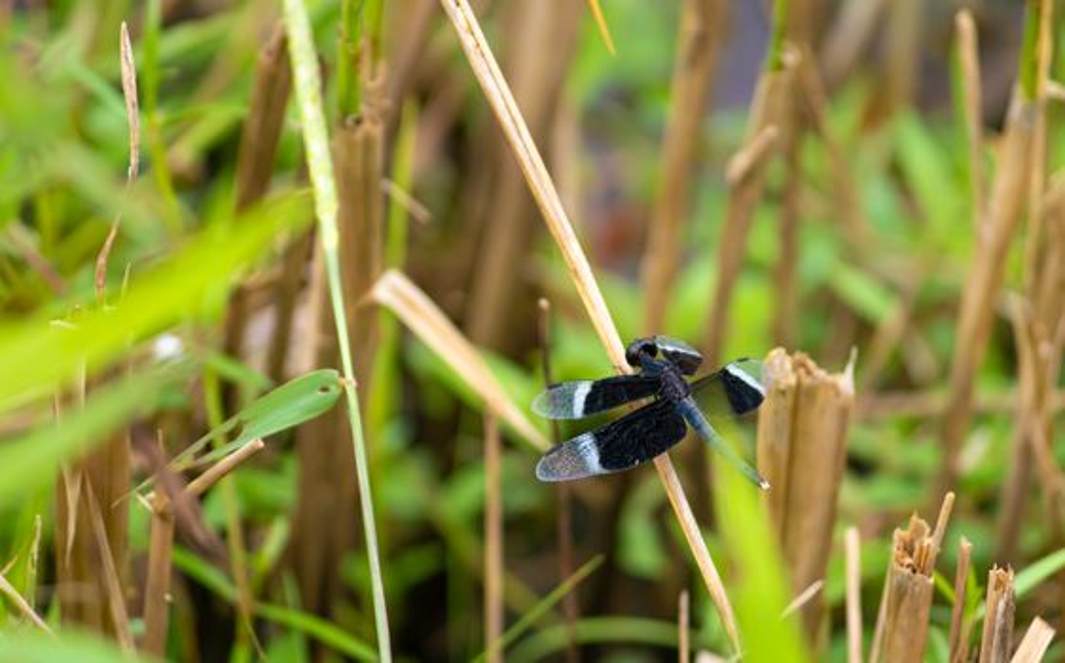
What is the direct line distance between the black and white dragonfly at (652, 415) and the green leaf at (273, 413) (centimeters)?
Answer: 9.5 centimeters
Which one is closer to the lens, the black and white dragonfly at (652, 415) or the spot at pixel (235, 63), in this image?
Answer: the black and white dragonfly at (652, 415)
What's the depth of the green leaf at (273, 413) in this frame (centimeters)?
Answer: 46.5 centimeters
